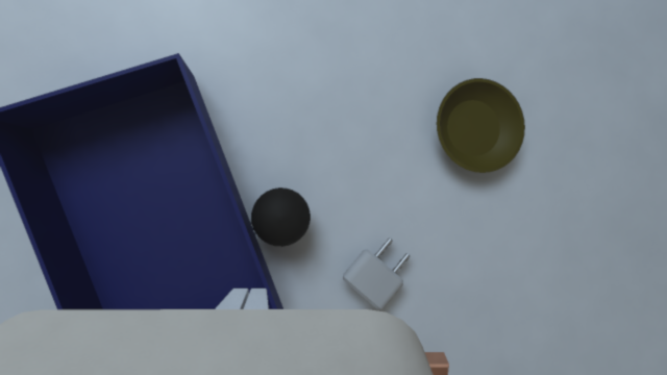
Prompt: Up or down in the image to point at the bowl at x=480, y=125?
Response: Up.

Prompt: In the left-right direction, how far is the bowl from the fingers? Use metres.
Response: Right: 0.161 metres.

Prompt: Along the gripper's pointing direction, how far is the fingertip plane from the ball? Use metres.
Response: ~0.104 metres.

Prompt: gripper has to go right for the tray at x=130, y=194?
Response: No.

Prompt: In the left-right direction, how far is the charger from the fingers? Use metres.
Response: Right: 0.068 metres.

